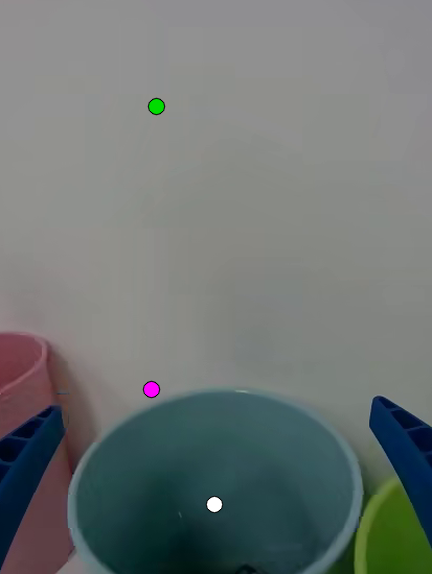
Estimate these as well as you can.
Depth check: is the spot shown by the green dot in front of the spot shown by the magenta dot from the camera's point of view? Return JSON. {"value": true}
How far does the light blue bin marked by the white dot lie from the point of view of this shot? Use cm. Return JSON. {"value_cm": 33.2}
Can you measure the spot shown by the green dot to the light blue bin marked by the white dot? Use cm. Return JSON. {"value_cm": 31.1}
